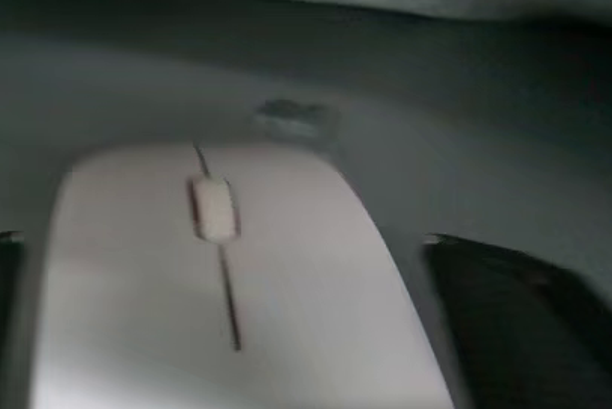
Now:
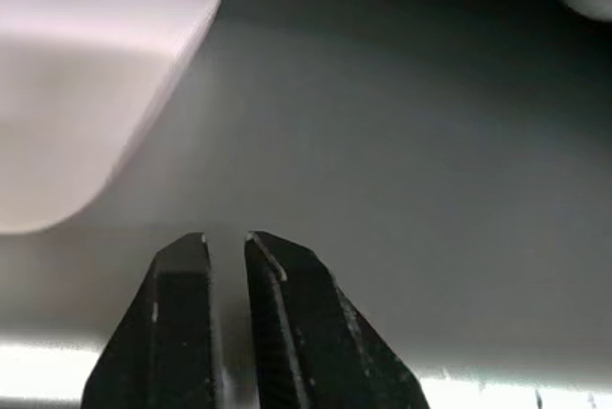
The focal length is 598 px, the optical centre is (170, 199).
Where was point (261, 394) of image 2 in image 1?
on the gripper
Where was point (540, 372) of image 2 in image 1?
out of view
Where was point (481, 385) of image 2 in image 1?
out of view
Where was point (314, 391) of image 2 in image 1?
on the gripper
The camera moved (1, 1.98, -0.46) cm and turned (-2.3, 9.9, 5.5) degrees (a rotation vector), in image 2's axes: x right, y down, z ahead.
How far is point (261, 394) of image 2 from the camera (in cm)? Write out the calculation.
In image 1: it moves with the camera, so can't triangulate
Estimated depth ≈ 7.8 cm
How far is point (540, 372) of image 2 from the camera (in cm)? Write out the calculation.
In image 1: out of view, so can't triangulate
Estimated depth ≈ 9.7 cm
